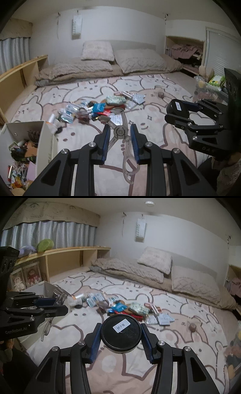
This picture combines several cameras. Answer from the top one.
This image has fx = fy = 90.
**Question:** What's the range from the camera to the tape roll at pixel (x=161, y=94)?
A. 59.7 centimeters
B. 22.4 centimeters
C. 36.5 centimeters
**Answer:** A.

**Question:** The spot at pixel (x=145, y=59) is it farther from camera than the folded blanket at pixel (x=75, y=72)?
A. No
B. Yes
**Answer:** B.

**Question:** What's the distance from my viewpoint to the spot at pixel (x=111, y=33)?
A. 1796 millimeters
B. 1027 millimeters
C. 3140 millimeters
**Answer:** B.

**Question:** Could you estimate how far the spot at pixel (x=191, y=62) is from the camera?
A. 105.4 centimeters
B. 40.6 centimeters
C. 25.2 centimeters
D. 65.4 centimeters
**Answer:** A.

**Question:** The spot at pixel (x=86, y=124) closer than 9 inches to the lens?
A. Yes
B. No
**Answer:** B.

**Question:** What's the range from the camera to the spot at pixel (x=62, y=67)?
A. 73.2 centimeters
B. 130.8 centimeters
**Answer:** A.

